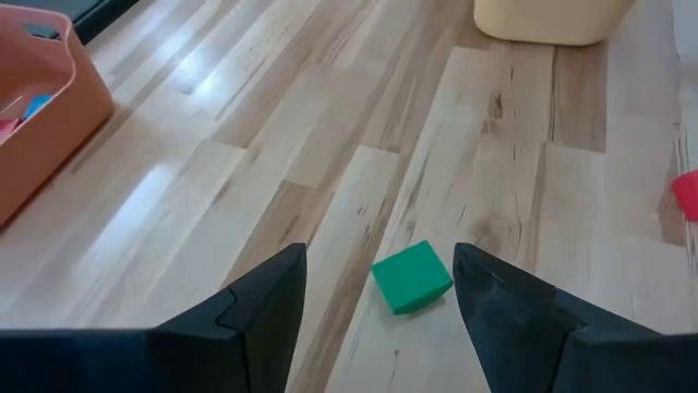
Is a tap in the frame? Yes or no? No.
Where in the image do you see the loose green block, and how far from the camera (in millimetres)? x=412, y=276, 199 mm
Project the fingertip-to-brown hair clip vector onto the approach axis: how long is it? The camera can't see the brown hair clip from here.
